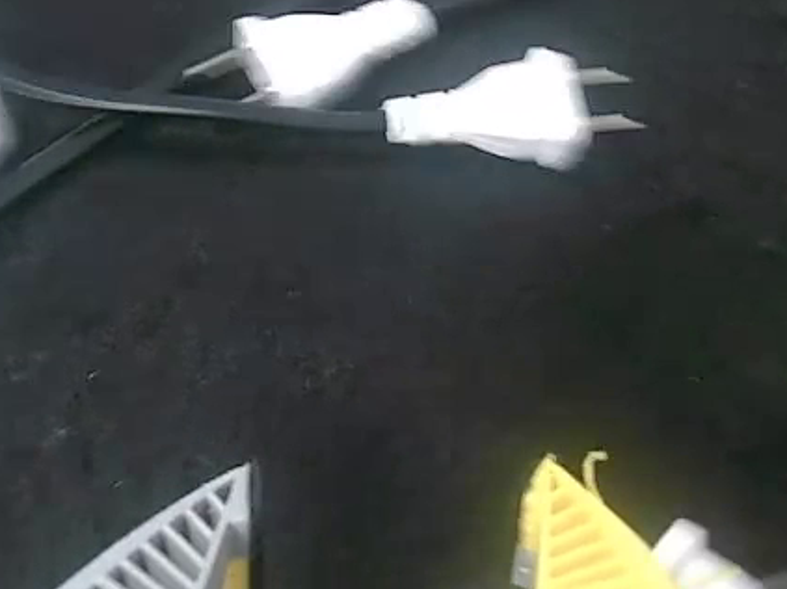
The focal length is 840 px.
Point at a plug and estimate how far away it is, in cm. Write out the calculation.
Pixel: (523, 110)
Edge pixels: (506, 157), (522, 58)
Size in the image = √((522 − 506)² + (157 − 58)²) = 100 px
Physical size ≈ 2.1 cm
Distance from the camera = focal length × physical size / size in the image = 840 × 2.1 / 100 = 17.6 cm
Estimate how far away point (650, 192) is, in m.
0.19
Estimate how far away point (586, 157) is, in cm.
19.0
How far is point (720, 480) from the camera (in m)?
0.17
